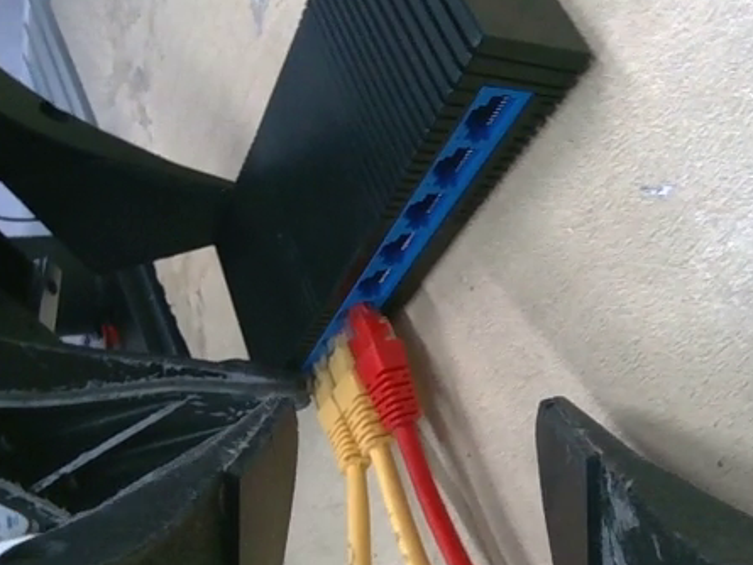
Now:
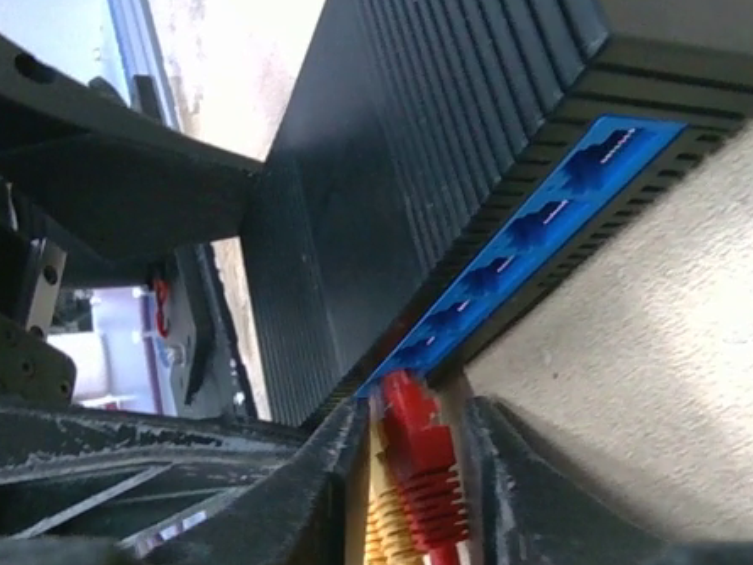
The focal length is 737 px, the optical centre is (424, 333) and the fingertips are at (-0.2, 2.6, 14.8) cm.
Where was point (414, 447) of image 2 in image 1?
[376, 355]
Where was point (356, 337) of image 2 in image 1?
[331, 276]
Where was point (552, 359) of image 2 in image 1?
[468, 278]
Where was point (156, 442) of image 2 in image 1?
[178, 375]
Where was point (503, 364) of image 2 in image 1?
[434, 294]
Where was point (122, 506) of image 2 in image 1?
[130, 455]
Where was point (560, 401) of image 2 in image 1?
[477, 305]
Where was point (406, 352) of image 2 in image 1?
[366, 283]
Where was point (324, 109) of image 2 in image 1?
[291, 121]
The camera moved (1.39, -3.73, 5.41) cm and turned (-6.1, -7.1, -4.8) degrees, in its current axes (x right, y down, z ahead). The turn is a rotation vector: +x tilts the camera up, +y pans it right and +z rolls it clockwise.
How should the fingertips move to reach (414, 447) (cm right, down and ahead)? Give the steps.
In image 1: (376, 355)
Lens distortion: small
Corrected for the turn = (376, 355) rotated by (6.1, 7.1, 4.8) degrees = (469, 276)
Shift in y = 276 − 447 = -171 px
Pixels from centre = 276 − 333 = -57 px
Depth = (focal length × move down − pixels from centre × move ahead) / shift = (737 × (-3.73) − (-57) × 5.41) / (-171) = (-2749.01 − (-308.37)) / (-171) = -2440.64 / (-171) = 14.3 cm
Right of the camera = (x − centre x) × depth / focal length = (414 − 424) × 14.3 / 737 = -0.2 cm
Down from the camera = (y − centre y) × depth / focal length = (447 − 333) × 14.3 / 737 = 2.2 cm
From the fingertips = (right, down, depth) − fingertips = (-0.2, 2.2, 14.3) − (-0.2, 2.6, 14.8) = (0.0, -0.4, -0.5) cm
Between the fingers? yes
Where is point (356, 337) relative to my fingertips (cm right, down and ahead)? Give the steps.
In image 1: (331, 276)
Lens distortion: small
Corrected for the turn = (331, 276) rotated by (6.1, 7.1, 4.8) degrees = (431, 193)
Shift in y = 193 − 337 = -144 px
Pixels from centre = 193 − 333 = -140 px
Depth = (focal length × move down − pixels from centre × move ahead) / shift = (737 × (-3.73) − (-140) × 5.41) / (-144) = (-2749.01 − (-757.4)) / (-144) = -1991.61 / (-144) = 13.8 cm
Right of the camera = (x − centre x) × depth / focal length = (356 − 424) × 13.8 / 737 = -1.3 cm
Down from the camera = (y − centre y) × depth / focal length = (337 − 333) × 13.8 / 737 = 0.1 cm
From the fingertips = (right, down, depth) − fingertips = (-1.3, 0.1, 13.8) − (-0.2, 2.6, 14.8) = (-1.1, -2.5, -1.0) cm
Between the fingers? no
